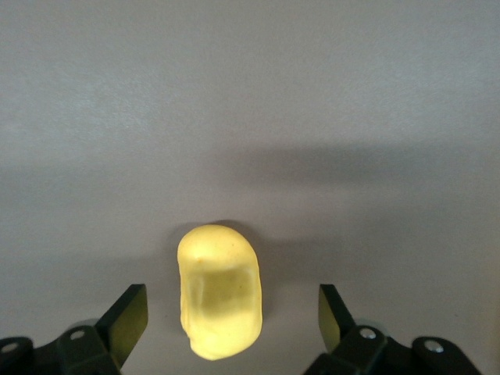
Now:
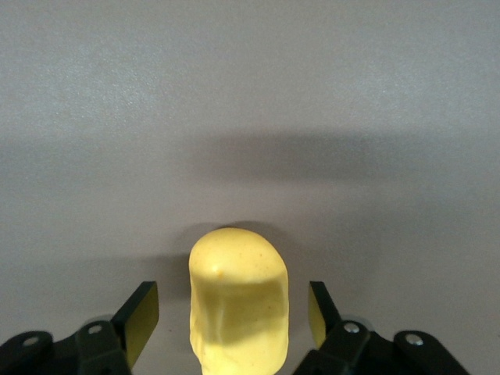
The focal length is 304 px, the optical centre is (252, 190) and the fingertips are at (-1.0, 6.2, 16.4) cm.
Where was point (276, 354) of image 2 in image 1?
[249, 327]
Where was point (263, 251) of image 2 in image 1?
[235, 242]
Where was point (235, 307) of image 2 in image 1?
[213, 288]
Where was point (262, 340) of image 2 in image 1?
[237, 314]
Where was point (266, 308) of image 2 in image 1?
[237, 287]
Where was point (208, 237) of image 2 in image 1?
[191, 232]
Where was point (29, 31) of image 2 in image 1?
[47, 75]
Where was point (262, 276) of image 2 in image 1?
[233, 261]
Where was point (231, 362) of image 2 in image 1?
[212, 333]
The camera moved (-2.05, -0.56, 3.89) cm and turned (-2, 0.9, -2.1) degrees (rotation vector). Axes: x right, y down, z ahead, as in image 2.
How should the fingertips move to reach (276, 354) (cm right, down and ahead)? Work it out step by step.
In image 1: (249, 327)
Lens distortion: small
With the camera's turn undone = (249, 327) rotated by (2, -0.9, 2.1) degrees = (240, 314)
Parallax in y = 314 − 354 = -40 px
Pixels from centre = 314 − 190 = 124 px
Depth = (focal length × move down − pixels from centre × move ahead) / parallax = (304 × (-0.56) − 124 × 3.89) / (-40) = (-170.24 − 482.36) / (-40) = -652.6 / (-40) = 16.3 cm
Right of the camera = (x − centre x) × depth / focal length = (276 − 252) × 16.3 / 304 = 1.3 cm
Down from the camera = (y − centre y) × depth / focal length = (354 − 190) × 16.3 / 304 = 8.8 cm
From the fingertips = (right, down, depth) − fingertips = (1.3, 8.8, 16.3) − (-1.0, 6.2, 16.4) = (2.3, 2.6, -0.1) cm
Between the fingers? no
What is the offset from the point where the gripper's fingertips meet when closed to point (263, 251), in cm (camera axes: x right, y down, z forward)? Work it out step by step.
In image 1: (235, 242)
Lens distortion: small
With the camera's turn undone = (235, 242) rotated by (2, -0.9, 2.1) degrees = (229, 230)
Parallax in x = 229 − 263 = -34 px
Pixels from centre = 229 − 252 = -23 px
Depth = (focal length × move right − pixels from centre × move ahead) / parallax = (304 × (-2.05) − (-23) × 3.89) / (-34) = (-623.2 − (-89.47)) / (-34) = -533.73 / (-34) = 15.7 cm
Right of the camera = (x − centre x) × depth / focal length = (263 − 252) × 15.7 / 304 = 0.6 cm
Down from the camera = (y − centre y) × depth / focal length = (251 − 190) × 15.7 / 304 = 3.2 cm
From the fingertips = (right, down, depth) − fingertips = (0.6, 3.2, 15.7) − (-1.0, 6.2, 16.4) = (1.6, -3.0, -0.7) cm
Between the fingers? no
